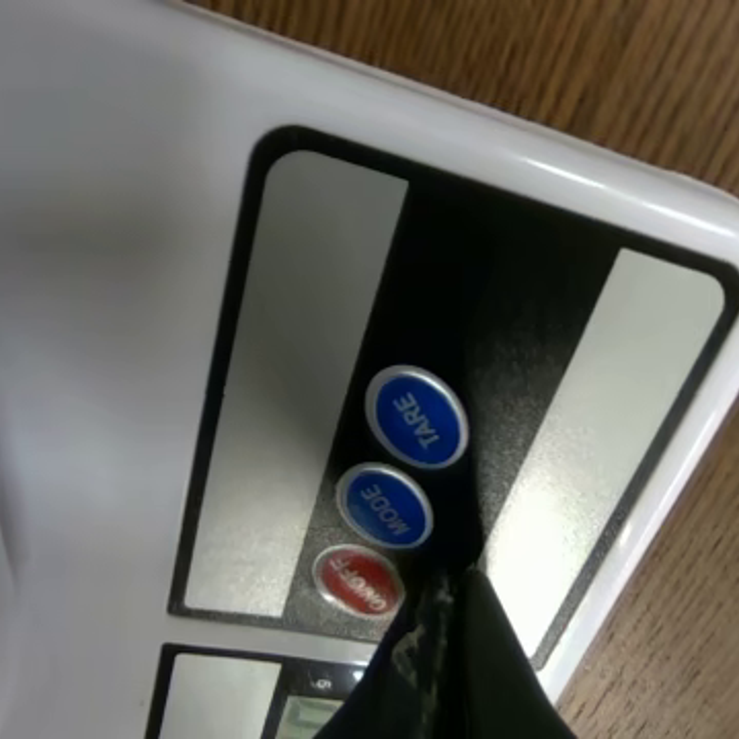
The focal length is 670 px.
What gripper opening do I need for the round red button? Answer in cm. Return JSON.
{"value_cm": 1.3}
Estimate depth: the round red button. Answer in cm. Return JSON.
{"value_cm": 9.2}
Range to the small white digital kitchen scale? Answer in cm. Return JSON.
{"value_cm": 8.0}
